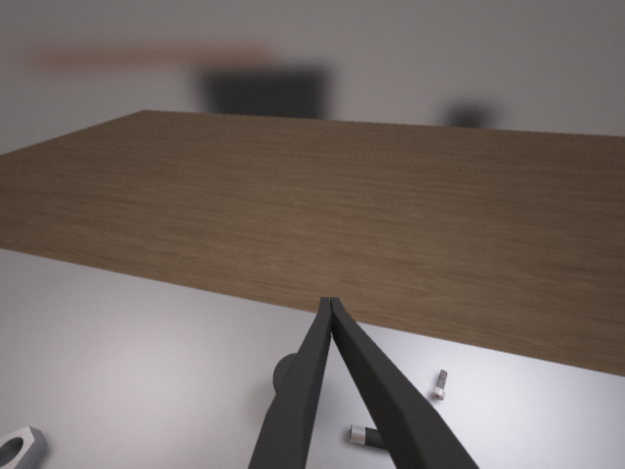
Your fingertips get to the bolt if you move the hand 99 mm to the right, 94 mm down and 56 mm forward.
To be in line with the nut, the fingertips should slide 209 mm to the left.
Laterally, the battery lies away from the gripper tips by 29 mm to the right.
